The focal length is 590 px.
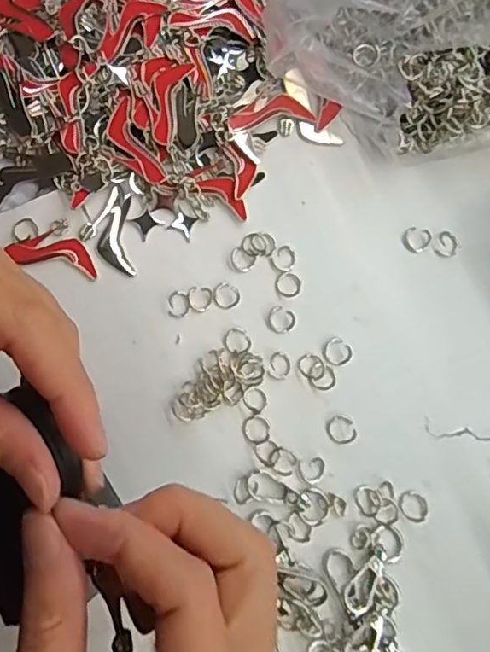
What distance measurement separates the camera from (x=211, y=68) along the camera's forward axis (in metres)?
0.288

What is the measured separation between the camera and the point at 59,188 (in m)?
0.277

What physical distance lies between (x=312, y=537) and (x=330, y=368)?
75 millimetres

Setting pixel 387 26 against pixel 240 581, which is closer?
pixel 240 581

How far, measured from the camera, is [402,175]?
12.44 inches

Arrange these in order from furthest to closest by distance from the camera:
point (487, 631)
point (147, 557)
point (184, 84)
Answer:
1. point (487, 631)
2. point (184, 84)
3. point (147, 557)

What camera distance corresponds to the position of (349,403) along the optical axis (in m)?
0.310

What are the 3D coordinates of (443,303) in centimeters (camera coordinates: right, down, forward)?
(9.8, -1.5, 32.0)

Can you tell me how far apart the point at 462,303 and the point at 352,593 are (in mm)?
144

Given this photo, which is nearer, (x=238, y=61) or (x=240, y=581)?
(x=240, y=581)

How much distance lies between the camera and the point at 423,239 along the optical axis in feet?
1.032

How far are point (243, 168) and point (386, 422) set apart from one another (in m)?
0.140

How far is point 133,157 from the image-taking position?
0.917 feet

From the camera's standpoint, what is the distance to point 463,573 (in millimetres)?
323

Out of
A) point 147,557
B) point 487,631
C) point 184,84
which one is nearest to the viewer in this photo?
point 147,557

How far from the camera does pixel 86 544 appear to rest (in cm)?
17.2

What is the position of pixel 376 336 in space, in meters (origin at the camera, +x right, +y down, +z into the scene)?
(0.063, 0.002, 0.314)

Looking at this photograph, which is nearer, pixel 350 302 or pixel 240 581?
pixel 240 581

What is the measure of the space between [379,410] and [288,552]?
3.03 inches

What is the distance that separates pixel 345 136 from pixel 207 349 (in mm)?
133

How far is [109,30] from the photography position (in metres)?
0.275

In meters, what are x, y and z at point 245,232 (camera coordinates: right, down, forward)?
(0.000, -0.048, 0.298)

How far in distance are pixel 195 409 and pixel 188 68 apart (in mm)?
170
